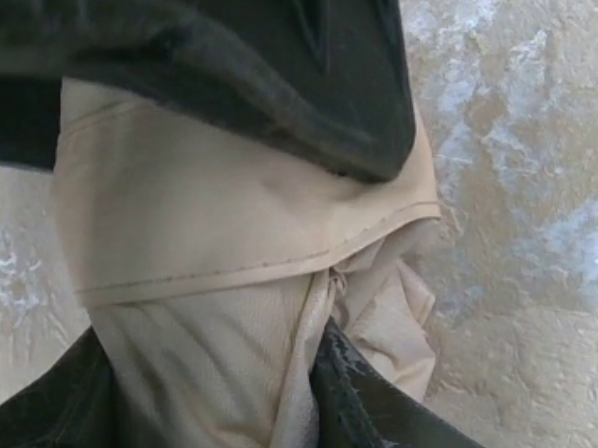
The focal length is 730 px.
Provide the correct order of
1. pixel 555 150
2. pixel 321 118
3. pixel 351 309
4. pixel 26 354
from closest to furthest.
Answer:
1. pixel 321 118
2. pixel 351 309
3. pixel 555 150
4. pixel 26 354

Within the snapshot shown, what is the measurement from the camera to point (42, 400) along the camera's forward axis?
96 millimetres

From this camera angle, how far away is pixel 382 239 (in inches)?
4.70

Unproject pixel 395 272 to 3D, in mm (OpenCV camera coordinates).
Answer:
(17, 9, 133)

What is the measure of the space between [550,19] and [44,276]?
4.86 inches

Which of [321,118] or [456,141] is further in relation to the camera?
[456,141]

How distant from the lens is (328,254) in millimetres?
111

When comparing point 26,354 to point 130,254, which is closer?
point 130,254

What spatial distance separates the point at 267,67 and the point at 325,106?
0.017 m

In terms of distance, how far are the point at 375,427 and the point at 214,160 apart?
43 mm

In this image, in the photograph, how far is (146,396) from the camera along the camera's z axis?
11.0cm

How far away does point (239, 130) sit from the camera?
86mm

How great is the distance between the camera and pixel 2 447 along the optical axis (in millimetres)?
80

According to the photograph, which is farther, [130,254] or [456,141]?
[456,141]

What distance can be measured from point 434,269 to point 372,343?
28 millimetres

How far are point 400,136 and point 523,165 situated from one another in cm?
4.2

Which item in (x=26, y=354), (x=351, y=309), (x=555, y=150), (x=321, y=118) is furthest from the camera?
(x=26, y=354)

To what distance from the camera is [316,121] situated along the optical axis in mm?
89

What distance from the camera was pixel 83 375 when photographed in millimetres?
106

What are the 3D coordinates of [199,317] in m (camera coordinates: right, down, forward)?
(-0.015, 0.014, 0.106)

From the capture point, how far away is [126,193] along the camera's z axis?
0.107 metres

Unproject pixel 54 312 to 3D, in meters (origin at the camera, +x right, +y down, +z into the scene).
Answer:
(-0.059, 0.021, 0.171)

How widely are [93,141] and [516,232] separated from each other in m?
0.085
